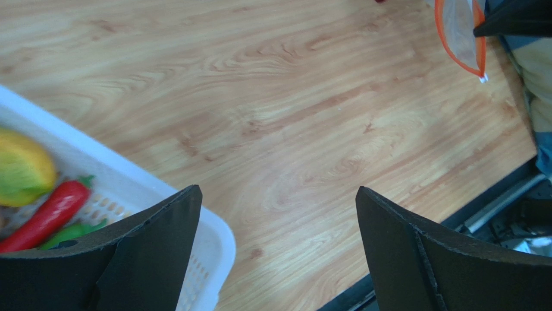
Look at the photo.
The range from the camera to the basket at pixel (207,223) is 262 millimeters.
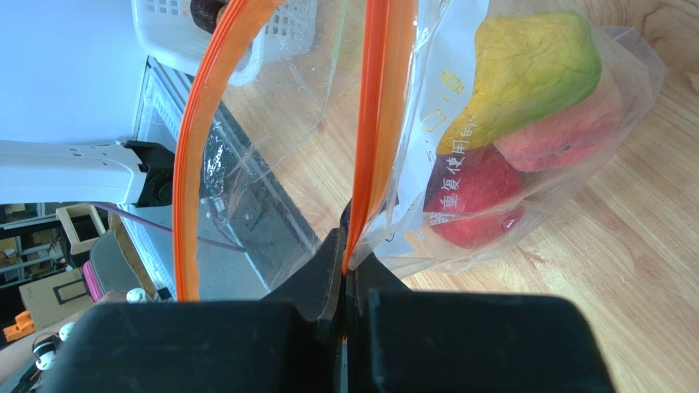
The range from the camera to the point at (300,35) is 367 millimeters.
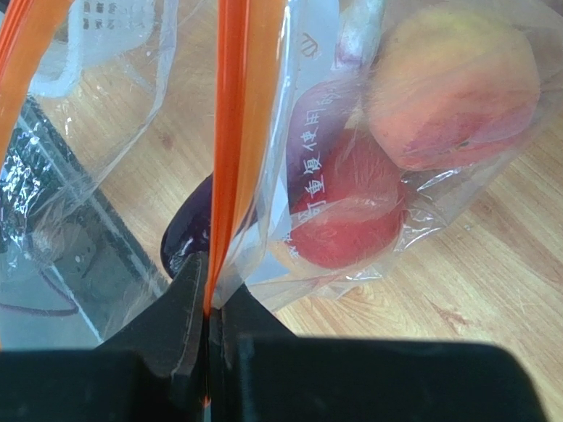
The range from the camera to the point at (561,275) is 274 millimeters.
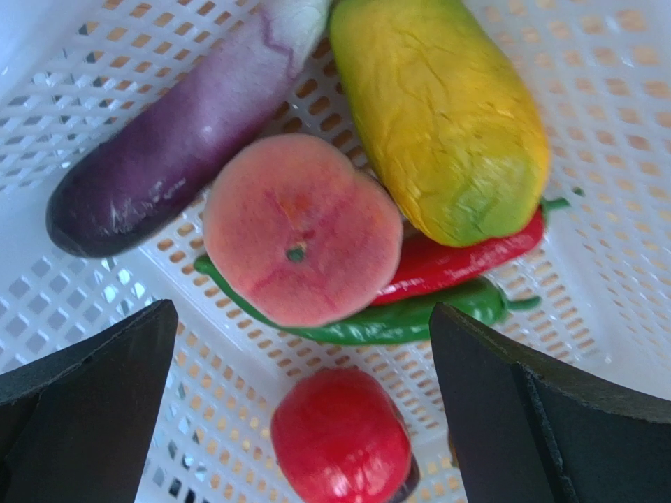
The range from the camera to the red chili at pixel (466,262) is 217 millimeters.
